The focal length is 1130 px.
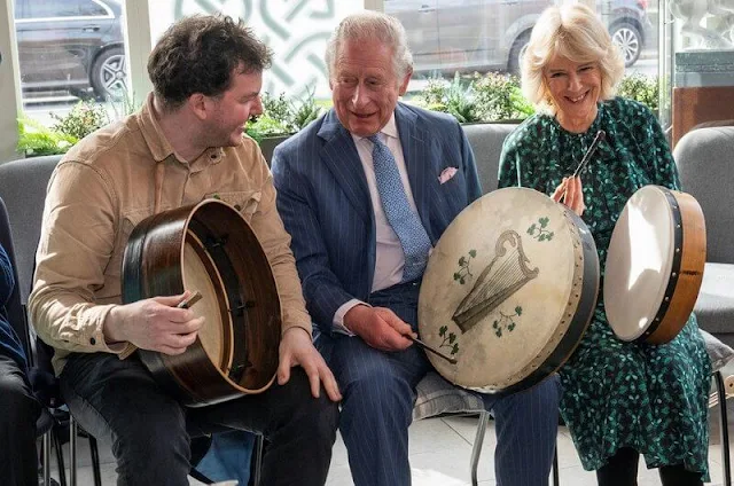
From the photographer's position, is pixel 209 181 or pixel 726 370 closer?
pixel 209 181

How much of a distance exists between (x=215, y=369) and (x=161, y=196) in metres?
0.45

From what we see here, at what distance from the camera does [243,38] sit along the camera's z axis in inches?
96.2

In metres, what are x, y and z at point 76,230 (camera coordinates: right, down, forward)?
(-0.61, -0.03, 2.36)

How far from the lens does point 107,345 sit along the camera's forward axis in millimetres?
2299

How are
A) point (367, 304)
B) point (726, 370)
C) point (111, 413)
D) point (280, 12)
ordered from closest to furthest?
point (111, 413) < point (367, 304) < point (726, 370) < point (280, 12)

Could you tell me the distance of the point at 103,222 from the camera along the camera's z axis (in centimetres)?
239

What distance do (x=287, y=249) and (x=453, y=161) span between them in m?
0.52

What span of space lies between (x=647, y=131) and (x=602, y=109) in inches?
5.3

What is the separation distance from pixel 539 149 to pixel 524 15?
8.60 feet

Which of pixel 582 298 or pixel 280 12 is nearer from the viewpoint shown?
pixel 582 298

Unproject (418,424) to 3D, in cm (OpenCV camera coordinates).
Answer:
(18, 64, 398)

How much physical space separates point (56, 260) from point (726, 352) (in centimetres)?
164

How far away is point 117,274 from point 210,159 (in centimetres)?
33

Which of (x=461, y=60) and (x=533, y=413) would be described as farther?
(x=461, y=60)

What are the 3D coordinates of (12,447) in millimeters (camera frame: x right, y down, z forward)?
(-716, 413, 2281)

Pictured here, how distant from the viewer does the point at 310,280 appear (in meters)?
2.75

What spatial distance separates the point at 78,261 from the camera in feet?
7.74

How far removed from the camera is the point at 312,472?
2305 millimetres

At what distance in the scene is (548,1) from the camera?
5520mm

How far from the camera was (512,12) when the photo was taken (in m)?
5.47

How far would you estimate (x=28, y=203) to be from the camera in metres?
3.21

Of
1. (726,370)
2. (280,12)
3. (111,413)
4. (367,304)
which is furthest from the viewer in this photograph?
(280,12)
